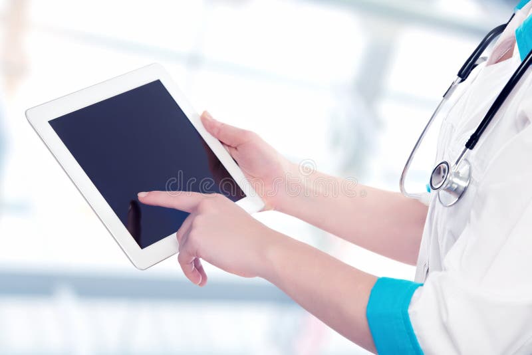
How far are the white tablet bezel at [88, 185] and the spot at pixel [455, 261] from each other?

~45.7 cm

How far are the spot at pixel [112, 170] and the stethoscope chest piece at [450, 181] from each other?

~41.8 cm

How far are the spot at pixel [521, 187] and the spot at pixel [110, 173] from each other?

~50.2 cm

